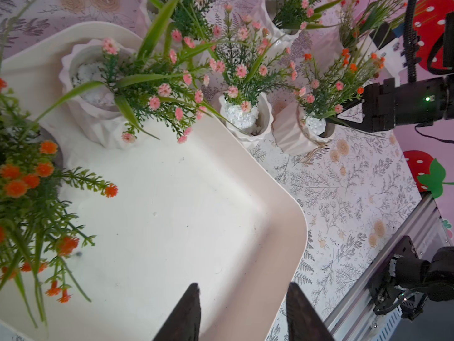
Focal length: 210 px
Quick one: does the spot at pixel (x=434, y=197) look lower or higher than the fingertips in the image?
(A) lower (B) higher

(B) higher

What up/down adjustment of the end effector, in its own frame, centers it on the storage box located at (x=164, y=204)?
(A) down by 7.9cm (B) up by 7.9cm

(A) down by 7.9cm

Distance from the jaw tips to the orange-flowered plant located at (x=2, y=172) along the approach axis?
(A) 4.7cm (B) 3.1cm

(A) 4.7cm

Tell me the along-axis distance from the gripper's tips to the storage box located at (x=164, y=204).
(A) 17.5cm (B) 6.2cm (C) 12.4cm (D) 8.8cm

(A) 17.5cm

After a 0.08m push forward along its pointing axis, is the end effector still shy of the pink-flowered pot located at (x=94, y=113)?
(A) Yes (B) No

(A) Yes

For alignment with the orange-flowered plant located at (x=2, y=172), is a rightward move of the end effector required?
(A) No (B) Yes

(A) No

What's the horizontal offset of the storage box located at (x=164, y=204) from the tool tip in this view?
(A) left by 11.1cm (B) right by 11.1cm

(A) left by 11.1cm

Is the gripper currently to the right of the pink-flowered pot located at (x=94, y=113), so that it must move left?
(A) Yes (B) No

(A) Yes

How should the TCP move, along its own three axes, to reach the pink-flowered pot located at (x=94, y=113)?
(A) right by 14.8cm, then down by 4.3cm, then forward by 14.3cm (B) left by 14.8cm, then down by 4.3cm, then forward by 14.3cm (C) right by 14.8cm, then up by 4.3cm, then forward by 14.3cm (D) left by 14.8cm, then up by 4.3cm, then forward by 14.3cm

(D) left by 14.8cm, then up by 4.3cm, then forward by 14.3cm

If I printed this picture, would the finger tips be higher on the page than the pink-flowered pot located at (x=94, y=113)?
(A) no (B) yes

(A) no

